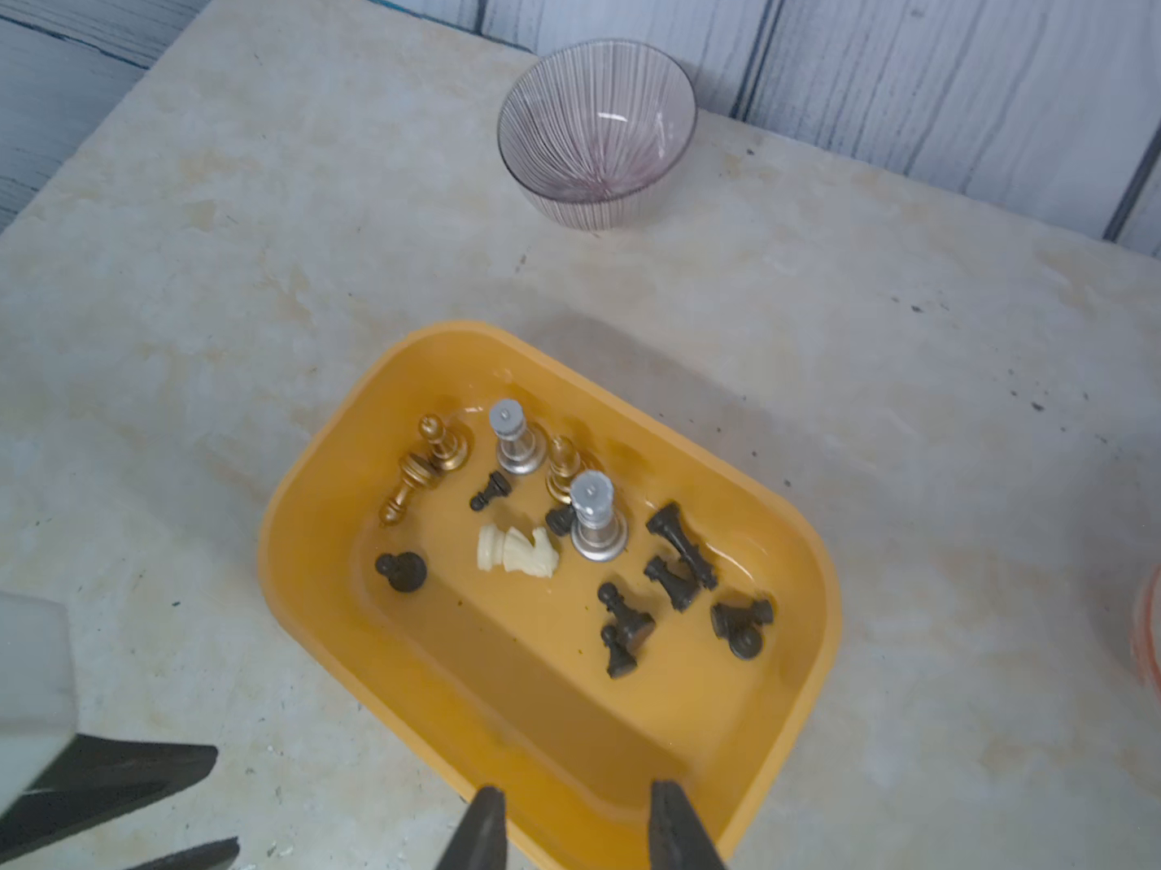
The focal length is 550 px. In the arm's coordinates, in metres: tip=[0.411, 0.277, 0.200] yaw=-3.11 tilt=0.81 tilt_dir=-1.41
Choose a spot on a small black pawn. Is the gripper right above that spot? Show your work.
Small black pawn: pixel (403, 566)
Where the gripper would land: (635, 722)
Error right in the picture: about -0.122 m
Error up in the picture: about 0.071 m
Picture right, in the arm's axes = (cos(yaw), sin(yaw)) = (cos(-3.11), sin(-3.11)) = (-1.000, -0.032)
Picture up, in the arm's axes = (-sin(yaw), cos(yaw)) = (0.032, -1.000)
Move = error right * picture right + error up * picture up = -0.122 * (-1.000, -0.032) + 0.071 * (0.032, -1.000) = (0.124, -0.067) m
New position = tip + move = (0.411, 0.277) + (0.124, -0.067) = (0.535, 0.210) m
Length of the move = sqrt(0.124^2 + (-0.067)^2) = 0.141 m
Lined up (within 0.02 m)? 0.141 >= 0.02, so no
